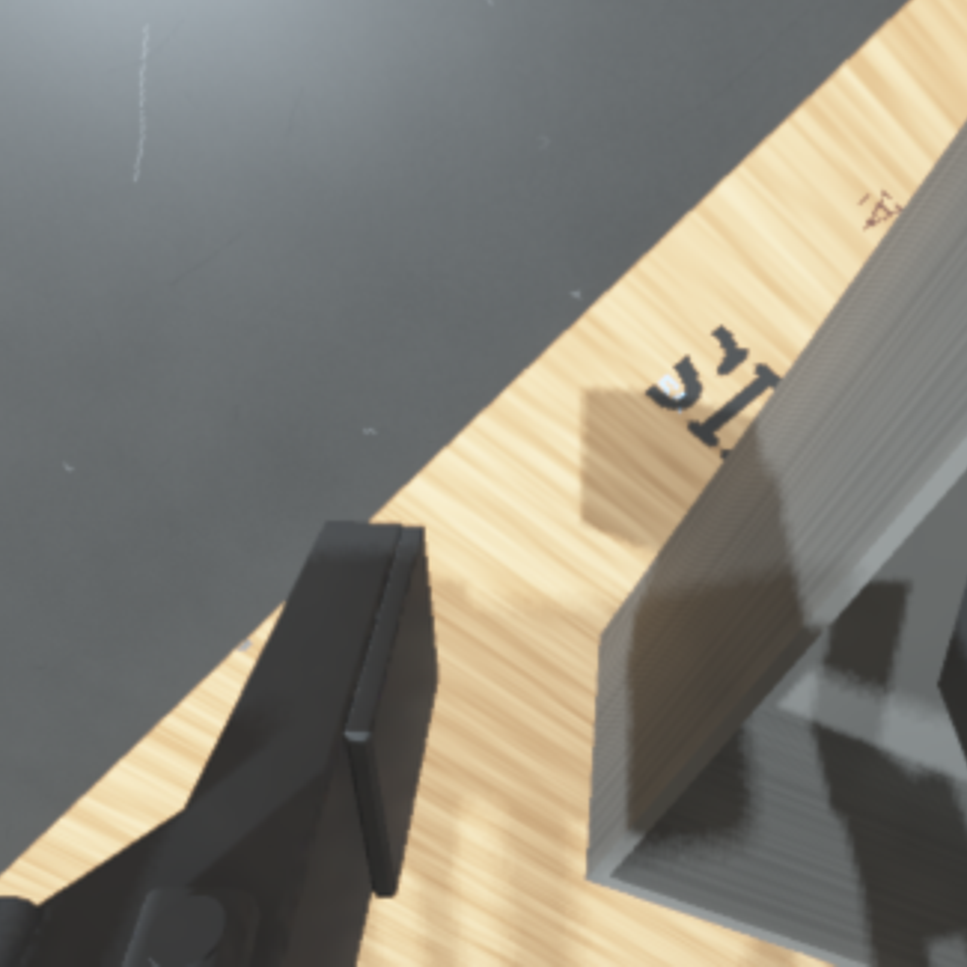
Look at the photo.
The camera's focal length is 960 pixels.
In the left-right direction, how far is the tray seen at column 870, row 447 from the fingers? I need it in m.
right 0.02
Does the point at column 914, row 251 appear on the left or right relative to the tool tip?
right
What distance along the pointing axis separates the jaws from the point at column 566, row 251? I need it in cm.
4
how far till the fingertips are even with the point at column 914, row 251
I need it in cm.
3
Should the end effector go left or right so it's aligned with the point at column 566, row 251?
left
